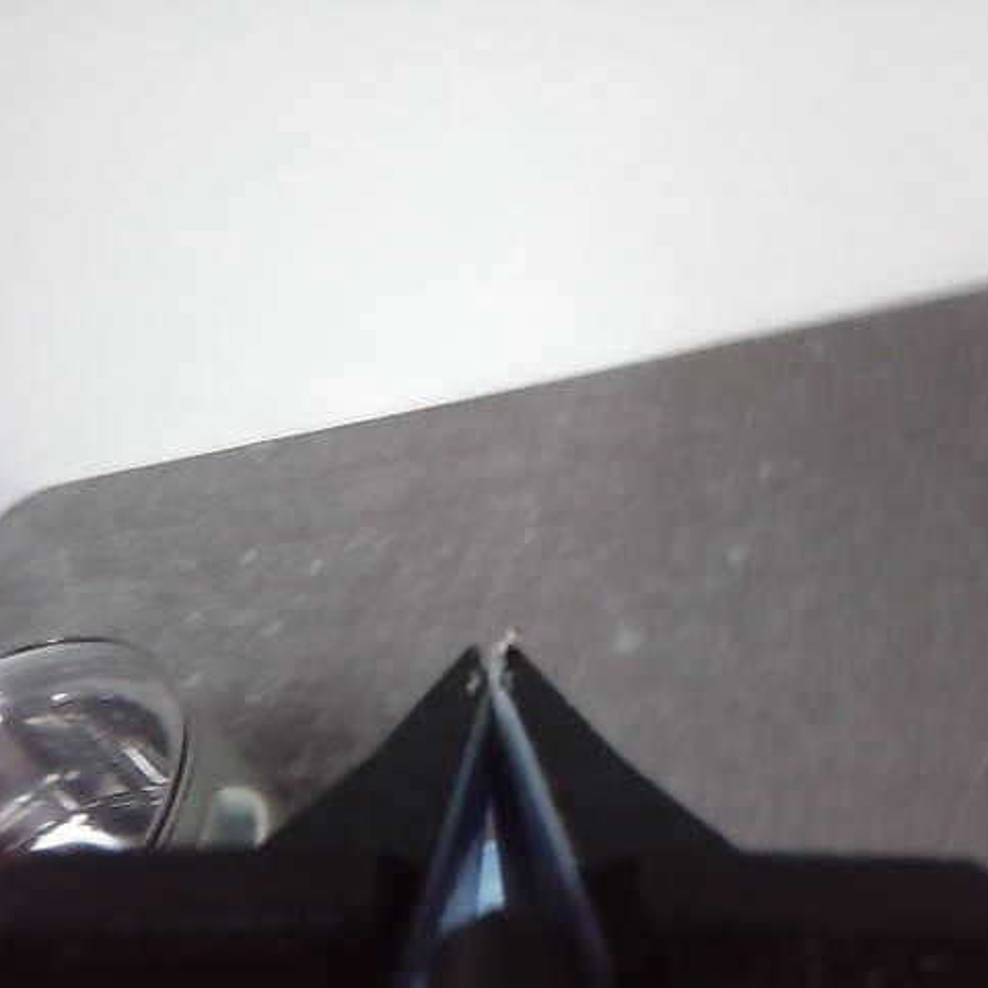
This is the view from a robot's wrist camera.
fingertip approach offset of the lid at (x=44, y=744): 278mm
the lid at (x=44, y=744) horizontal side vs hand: left
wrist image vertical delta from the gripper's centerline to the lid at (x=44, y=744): down by 217mm
